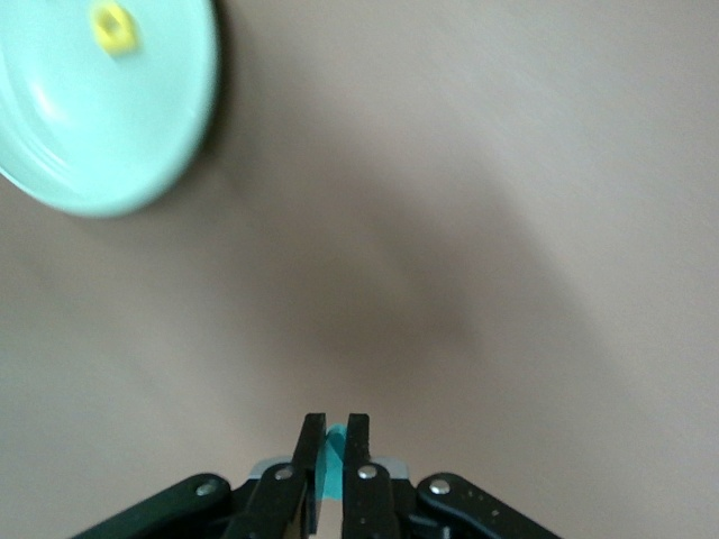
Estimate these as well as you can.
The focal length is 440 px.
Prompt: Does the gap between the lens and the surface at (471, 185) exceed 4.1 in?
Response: Yes

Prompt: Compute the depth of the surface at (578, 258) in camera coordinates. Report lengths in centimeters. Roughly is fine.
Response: Roughly 24 cm.

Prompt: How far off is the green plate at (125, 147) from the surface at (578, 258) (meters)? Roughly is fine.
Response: It comes to 0.29 m.

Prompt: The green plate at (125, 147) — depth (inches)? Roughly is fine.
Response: 11 in from the camera.

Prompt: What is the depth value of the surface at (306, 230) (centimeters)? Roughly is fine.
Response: Close to 27 cm.

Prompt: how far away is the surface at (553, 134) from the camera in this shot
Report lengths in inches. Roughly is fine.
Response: Roughly 9 in from the viewpoint.

